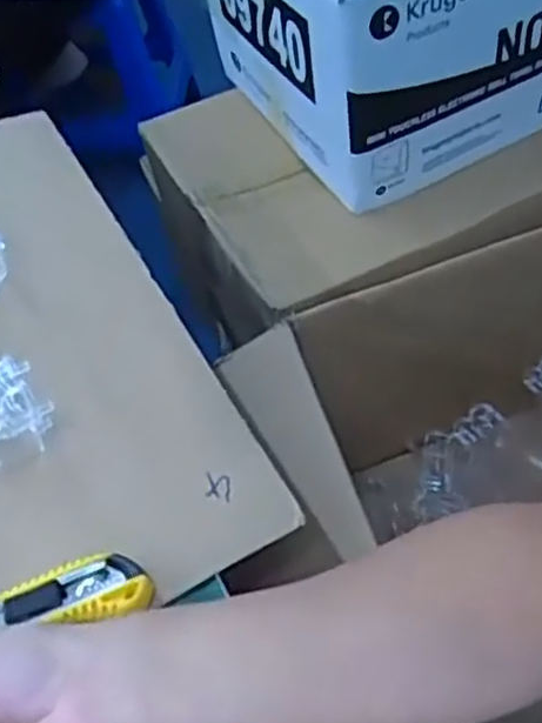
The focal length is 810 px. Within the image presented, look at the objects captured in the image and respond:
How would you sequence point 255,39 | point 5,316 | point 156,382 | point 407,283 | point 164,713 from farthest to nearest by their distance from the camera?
point 255,39 > point 407,283 > point 5,316 > point 156,382 > point 164,713

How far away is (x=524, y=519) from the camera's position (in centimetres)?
39.5

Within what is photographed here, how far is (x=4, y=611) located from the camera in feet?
1.463

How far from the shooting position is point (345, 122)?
741mm

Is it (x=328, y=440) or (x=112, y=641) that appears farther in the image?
(x=328, y=440)

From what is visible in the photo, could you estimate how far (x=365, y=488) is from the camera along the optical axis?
36.09 inches

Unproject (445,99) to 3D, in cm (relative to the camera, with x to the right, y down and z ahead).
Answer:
(17.2, -25.9, 77.2)

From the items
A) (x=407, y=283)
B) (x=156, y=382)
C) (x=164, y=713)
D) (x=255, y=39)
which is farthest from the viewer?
(x=255, y=39)

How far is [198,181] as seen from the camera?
2.891 ft

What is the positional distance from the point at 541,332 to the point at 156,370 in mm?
528

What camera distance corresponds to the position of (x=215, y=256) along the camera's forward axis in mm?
859

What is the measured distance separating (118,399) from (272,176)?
44.1cm

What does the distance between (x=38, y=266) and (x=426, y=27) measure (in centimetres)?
39.3

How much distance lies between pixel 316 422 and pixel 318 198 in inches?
11.49

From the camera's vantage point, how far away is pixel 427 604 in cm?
37.3

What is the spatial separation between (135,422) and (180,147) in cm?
46.3

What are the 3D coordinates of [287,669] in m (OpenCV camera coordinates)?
(0.008, 0.131, 0.361)

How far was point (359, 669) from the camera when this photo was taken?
1.191 ft

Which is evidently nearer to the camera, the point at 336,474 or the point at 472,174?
the point at 336,474

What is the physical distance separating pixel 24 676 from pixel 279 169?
2.177 feet

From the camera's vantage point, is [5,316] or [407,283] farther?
[407,283]

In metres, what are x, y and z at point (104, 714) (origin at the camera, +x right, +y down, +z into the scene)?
(-0.067, 0.142, 0.348)

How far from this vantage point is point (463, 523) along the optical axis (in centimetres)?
40.3
